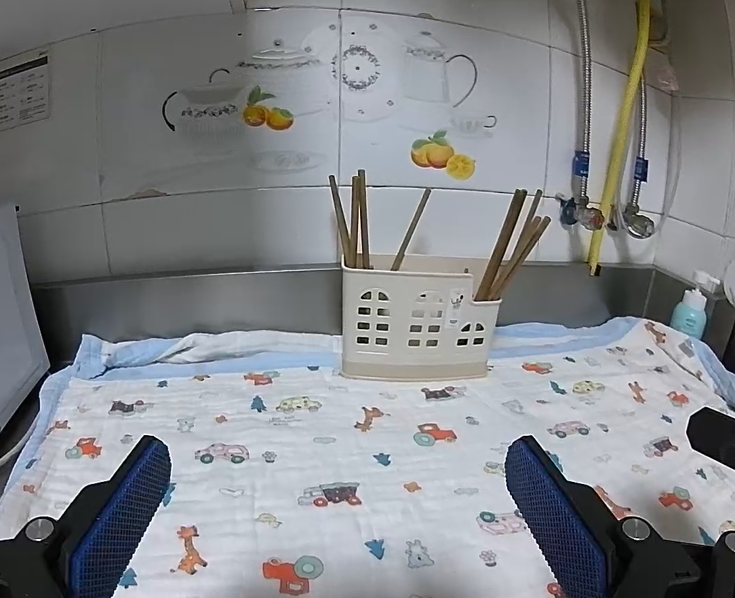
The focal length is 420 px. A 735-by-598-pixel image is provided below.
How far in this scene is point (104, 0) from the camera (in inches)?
11.69

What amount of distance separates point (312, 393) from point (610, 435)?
362 millimetres

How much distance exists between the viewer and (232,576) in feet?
0.804

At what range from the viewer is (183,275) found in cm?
51.7

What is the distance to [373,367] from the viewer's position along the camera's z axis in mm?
513

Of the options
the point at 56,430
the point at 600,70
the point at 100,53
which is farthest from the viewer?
the point at 600,70

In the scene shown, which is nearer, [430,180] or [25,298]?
[25,298]

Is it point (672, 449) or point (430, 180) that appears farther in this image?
point (430, 180)

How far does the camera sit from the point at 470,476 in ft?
1.189

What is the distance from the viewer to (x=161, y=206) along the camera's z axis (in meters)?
0.504

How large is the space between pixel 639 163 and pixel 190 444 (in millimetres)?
791

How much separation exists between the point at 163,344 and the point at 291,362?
0.180m

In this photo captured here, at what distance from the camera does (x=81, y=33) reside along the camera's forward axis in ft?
1.245

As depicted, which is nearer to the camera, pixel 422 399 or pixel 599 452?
pixel 599 452

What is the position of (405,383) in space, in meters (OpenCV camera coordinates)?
(0.048, 0.105, 0.512)

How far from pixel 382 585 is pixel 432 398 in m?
0.255

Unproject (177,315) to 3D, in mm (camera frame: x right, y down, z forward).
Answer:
(-260, 21, 532)

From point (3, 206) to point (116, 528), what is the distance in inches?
19.90

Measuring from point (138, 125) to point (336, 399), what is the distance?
1.426 ft

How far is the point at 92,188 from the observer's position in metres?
0.468

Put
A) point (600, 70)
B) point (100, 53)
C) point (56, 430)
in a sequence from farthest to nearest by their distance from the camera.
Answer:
point (600, 70), point (100, 53), point (56, 430)

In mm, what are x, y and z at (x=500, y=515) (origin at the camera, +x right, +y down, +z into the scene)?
(118, 185, 315)

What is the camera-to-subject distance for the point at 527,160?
0.595m
